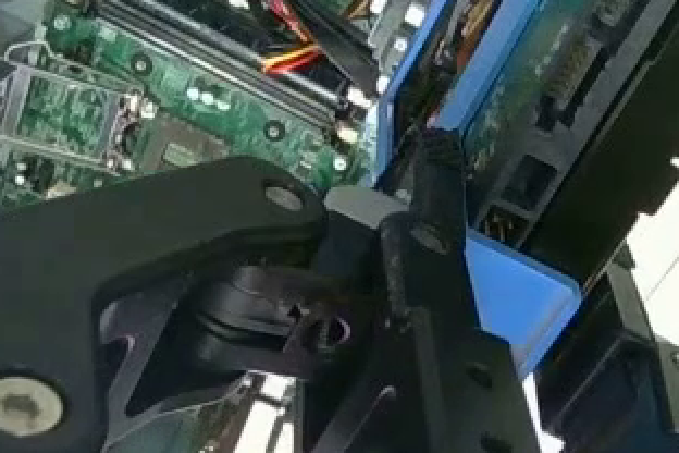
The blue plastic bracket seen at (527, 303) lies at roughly 12.8 cm from the camera.
